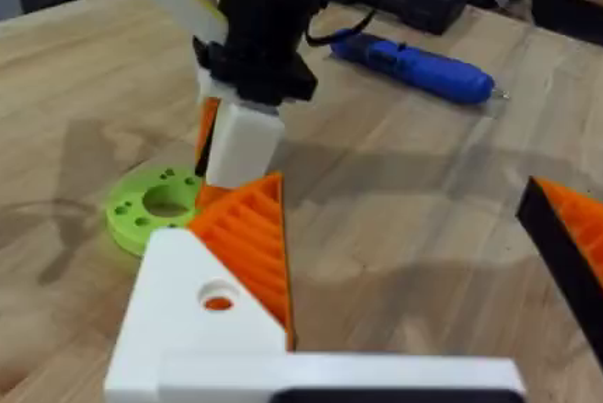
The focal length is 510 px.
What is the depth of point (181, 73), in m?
0.583
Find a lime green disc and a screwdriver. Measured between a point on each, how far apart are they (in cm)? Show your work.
Lime green disc: at (149, 205), depth: about 39.1 cm
Screwdriver: at (429, 72), depth: about 60.7 cm
Offset across the image: about 31.3 cm
Depth offset = 60.7 - 39.1 = 21.6 cm
Distance = sqrt(offset across the image^2 + depth offset^2) = sqrt(31.3^2 + 21.6^2) = 38.0 cm
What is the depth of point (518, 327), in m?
0.360
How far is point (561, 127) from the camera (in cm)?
60.8
